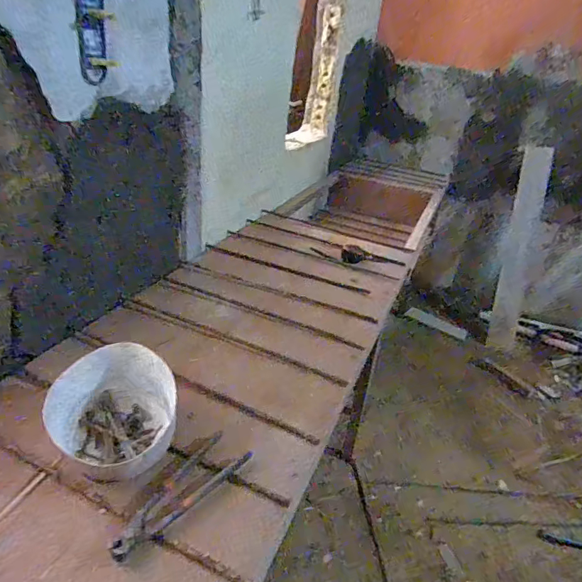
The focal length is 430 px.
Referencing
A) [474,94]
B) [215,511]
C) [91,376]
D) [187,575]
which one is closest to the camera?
[187,575]

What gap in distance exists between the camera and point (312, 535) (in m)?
0.577

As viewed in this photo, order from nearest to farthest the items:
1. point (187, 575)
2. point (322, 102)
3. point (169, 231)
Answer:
point (187, 575) < point (169, 231) < point (322, 102)

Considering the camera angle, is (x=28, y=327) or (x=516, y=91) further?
(x=516, y=91)

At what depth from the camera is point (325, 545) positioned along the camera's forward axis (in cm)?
56.0

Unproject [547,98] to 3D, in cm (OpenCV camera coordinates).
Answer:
(121.2, -90.6, 201.9)

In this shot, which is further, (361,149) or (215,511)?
(361,149)

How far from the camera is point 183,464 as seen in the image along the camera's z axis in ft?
2.142

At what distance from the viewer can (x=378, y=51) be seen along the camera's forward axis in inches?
90.25

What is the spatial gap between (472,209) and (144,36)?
2115mm

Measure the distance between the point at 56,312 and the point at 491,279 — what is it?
6.670ft

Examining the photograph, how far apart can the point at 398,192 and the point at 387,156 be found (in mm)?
294

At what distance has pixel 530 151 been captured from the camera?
2.179 meters

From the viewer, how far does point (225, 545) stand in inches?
22.12

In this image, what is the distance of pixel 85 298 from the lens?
0.904 m

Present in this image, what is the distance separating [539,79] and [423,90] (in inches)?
23.43

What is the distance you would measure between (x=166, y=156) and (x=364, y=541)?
91.9 centimetres

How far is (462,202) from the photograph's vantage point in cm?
256.3

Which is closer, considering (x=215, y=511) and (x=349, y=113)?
(x=215, y=511)

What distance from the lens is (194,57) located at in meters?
1.035

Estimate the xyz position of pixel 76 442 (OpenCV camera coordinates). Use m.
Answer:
(-0.332, 0.235, 0.663)

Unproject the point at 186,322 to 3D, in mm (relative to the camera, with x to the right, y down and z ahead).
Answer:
(-242, 74, 995)

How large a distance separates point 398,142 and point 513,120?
1.951 ft
